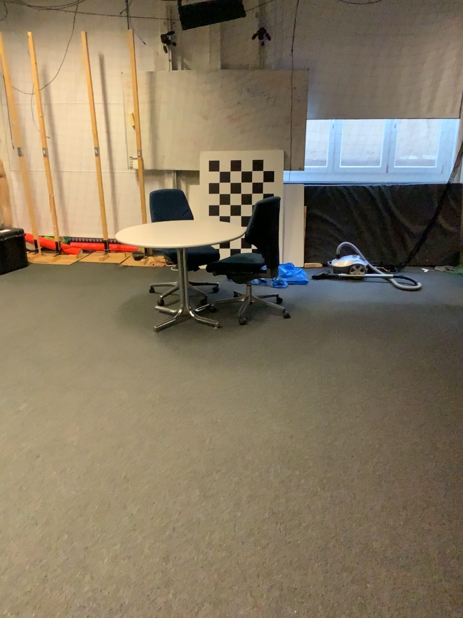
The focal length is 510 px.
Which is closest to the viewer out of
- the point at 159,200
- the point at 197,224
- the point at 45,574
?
the point at 45,574

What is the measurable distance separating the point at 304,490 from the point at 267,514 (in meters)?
0.22

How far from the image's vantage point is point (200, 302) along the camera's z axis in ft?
14.9

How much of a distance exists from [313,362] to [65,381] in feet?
5.23

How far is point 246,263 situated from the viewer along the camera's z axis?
14.1 feet

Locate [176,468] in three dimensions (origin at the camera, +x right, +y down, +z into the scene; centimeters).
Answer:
(-25, 76, 236)

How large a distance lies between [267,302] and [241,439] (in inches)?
83.0

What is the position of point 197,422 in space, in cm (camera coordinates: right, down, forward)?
(-17, 64, 273)

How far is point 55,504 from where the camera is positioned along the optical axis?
2129 mm

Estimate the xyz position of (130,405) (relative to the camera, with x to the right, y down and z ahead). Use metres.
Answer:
(-0.56, 0.58, 2.89)

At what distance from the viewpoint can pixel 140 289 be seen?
16.1ft

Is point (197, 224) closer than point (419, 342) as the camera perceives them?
No

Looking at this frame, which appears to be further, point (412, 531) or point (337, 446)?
point (337, 446)

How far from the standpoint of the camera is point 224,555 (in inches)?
73.9

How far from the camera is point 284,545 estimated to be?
1919mm

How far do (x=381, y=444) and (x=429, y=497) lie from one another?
40 centimetres

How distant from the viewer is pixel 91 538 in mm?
1953

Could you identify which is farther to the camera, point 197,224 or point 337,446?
point 197,224

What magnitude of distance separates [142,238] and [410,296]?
8.14 feet

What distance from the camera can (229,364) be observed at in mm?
3381

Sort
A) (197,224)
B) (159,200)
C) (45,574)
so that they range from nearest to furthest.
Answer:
1. (45,574)
2. (197,224)
3. (159,200)

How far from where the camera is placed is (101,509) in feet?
6.89

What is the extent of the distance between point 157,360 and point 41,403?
0.81 metres
